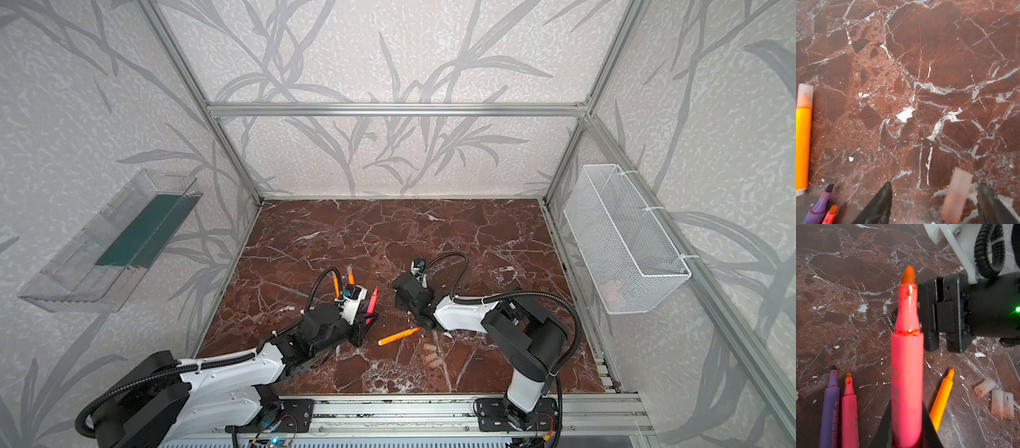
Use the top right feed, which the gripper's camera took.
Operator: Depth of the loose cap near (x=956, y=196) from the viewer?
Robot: 11.1 centimetres.
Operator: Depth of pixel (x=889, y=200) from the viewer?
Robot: 9.2 centimetres.
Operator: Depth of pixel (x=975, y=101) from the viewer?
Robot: 12.3 centimetres.
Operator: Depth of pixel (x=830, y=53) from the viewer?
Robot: 23.9 centimetres.
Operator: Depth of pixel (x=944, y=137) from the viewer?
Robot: 12.8 centimetres.
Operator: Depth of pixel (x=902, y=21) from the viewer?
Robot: 19.1 centimetres.
